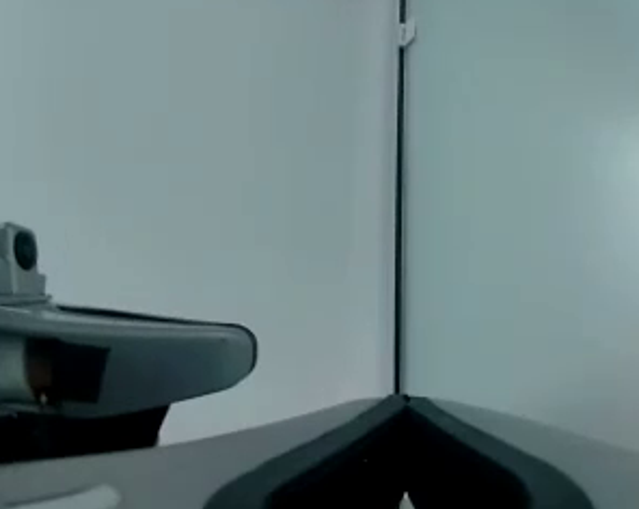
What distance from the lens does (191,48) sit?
0.815 metres

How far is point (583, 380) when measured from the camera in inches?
12.28

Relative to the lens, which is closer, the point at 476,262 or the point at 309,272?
the point at 476,262

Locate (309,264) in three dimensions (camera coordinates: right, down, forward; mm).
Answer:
(-27, 26, 890)

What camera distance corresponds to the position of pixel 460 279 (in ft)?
1.835

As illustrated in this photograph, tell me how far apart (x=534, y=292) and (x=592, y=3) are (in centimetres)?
42.4

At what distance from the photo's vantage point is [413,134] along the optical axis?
0.720 metres

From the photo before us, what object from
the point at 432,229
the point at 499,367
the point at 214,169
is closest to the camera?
the point at 499,367

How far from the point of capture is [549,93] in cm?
35.1

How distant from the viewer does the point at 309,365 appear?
906 mm

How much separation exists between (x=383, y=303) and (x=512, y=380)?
1.377 ft

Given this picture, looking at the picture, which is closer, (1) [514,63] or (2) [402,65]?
(1) [514,63]

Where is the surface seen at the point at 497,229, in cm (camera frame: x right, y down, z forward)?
(28.3, -4.0, 46.7)

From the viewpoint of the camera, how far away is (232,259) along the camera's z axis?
860 millimetres

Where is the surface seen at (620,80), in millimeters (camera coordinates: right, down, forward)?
(341, -212, 247)

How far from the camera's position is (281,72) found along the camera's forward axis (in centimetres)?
86.2

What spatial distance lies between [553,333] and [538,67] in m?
0.396

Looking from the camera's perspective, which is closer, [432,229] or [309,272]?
[432,229]

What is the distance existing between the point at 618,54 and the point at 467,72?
31.0 centimetres

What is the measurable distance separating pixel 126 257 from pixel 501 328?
2.818 ft

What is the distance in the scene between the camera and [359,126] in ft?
2.914

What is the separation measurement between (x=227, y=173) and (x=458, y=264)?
615 millimetres

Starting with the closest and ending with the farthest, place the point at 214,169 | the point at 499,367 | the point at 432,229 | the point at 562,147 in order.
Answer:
the point at 562,147 < the point at 499,367 < the point at 432,229 < the point at 214,169
